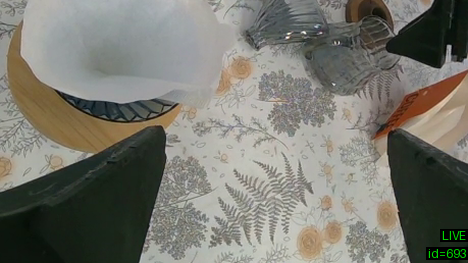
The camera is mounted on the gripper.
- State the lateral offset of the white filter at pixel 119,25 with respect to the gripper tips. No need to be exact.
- For the white filter at pixel 119,25: 102 mm left.
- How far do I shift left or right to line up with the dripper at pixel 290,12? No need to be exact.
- It comes to 14 mm right.
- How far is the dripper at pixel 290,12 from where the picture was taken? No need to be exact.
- I'd estimate 490 mm.
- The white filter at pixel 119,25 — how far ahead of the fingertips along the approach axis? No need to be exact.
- Something like 114 mm.
